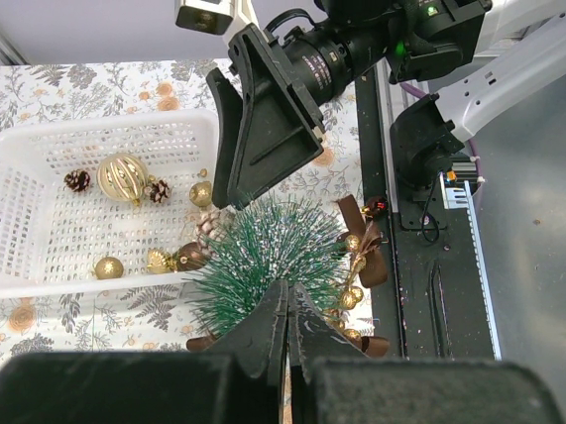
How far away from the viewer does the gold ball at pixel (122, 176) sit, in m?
0.571 m from the camera.

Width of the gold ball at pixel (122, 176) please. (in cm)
Maybe 7.1 cm.

